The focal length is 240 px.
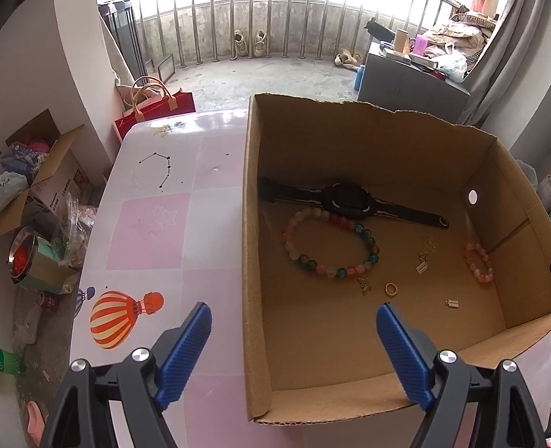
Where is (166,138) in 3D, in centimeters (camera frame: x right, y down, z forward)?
(-15.8, -12.5, 30.9)

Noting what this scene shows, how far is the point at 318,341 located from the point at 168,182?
23.3 centimetres

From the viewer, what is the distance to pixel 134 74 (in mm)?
964

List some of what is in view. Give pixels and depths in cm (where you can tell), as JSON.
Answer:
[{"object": "small pink bead bracelet", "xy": [480, 263]}, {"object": "black watch", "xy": [350, 202], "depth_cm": 22.9}, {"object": "multicoloured bead bracelet", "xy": [370, 251]}, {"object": "open cardboard box", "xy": [252, 255]}, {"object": "grey cabinet", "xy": [409, 82], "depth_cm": 87.1}, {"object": "gold ring", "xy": [391, 289]}]

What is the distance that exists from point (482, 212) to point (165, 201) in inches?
15.00

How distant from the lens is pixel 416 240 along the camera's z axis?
0.223m

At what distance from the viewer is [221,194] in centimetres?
25.4

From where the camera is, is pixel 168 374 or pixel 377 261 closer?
pixel 168 374

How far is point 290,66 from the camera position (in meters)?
1.563

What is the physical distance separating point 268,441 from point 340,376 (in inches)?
3.08

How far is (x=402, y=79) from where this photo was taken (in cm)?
87.3

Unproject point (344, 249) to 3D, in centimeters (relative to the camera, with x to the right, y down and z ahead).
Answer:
(6.3, 2.3, 21.5)

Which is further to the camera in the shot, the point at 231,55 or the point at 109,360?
the point at 231,55

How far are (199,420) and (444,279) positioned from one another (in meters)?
0.263

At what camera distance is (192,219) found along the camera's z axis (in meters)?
0.237

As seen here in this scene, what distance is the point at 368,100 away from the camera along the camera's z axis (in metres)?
1.059

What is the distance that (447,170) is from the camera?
0.224m

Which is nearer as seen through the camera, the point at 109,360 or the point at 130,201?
the point at 109,360
